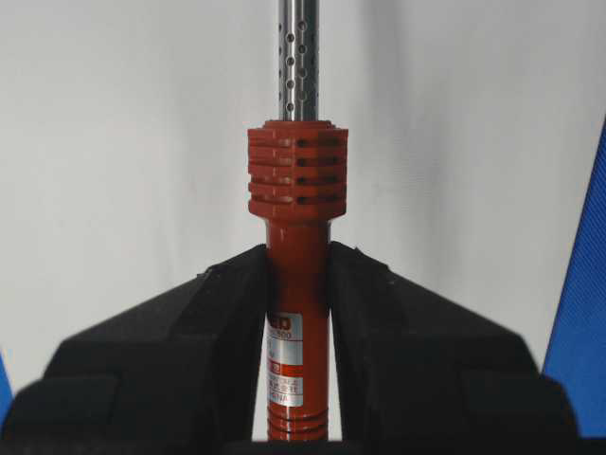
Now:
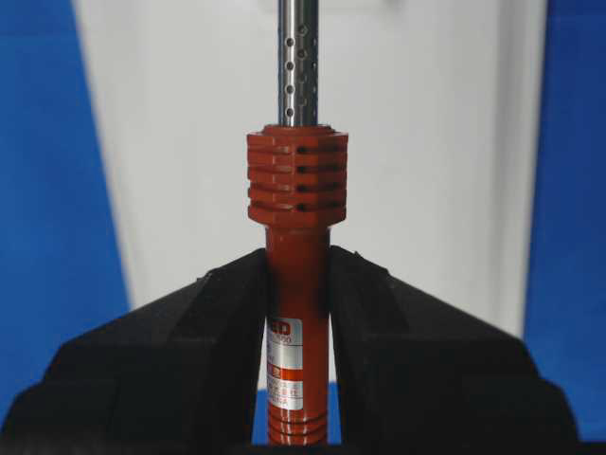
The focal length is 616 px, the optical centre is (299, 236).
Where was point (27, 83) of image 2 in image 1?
out of view
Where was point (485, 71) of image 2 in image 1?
[530, 56]
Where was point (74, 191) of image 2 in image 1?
out of view
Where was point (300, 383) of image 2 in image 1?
moved
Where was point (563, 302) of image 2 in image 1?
[600, 365]
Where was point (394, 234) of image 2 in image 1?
hidden
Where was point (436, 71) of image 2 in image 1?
[457, 54]
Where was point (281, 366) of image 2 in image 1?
moved
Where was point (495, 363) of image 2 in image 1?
on the gripper
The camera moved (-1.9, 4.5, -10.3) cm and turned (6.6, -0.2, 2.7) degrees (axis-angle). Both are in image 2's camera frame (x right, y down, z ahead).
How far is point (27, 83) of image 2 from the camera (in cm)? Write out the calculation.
Match in image 1: out of view, so can't triangulate
Estimated depth ≈ 28.9 cm
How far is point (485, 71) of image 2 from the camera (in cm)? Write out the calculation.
Match in image 1: (530, 56)
Lens distortion: small
Corrected for the turn = (530, 56) rotated by (-6.6, 0.2, -2.7) degrees = (519, 120)
Shift in y = 120 - 71 = 49 px
Pixels from centre = 120 - 236 = -116 px
Depth = (focal length * move down - pixels from centre * move ahead) / shift = (616 * 4.5 - (-116) * (-10.3)) / 49 = (2772 - 1194.8) / 49 = 1577.2 / 49 = 32.2 cm
